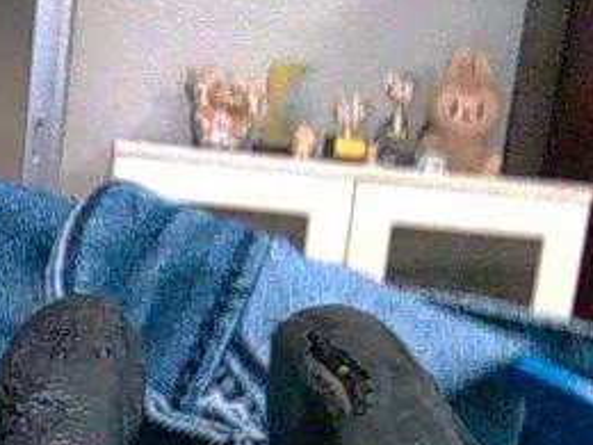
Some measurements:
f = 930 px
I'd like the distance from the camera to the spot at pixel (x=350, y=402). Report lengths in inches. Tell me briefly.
3.0 inches.
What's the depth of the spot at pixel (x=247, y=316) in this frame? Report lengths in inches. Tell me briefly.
Roughly 5.0 inches.
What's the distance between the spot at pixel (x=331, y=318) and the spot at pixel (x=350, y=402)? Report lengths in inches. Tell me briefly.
0.7 inches
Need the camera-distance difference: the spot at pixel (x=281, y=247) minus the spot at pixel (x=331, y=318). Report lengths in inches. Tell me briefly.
By about 1.8 inches.
